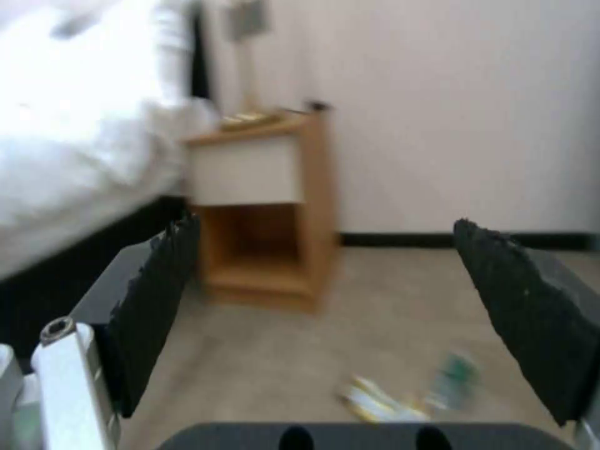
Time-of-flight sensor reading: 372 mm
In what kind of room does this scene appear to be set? A bedroom
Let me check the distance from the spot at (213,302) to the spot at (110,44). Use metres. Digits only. 0.782
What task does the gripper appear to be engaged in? It appears to be approaching small items on the floor, possibly to pick them up.
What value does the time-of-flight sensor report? 372 mm
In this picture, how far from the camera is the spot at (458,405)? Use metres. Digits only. 0.631
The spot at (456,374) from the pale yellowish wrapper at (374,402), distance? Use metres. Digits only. 0.174
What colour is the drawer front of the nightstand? The drawer front is white or cream.
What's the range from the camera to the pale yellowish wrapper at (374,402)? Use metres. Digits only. 0.641
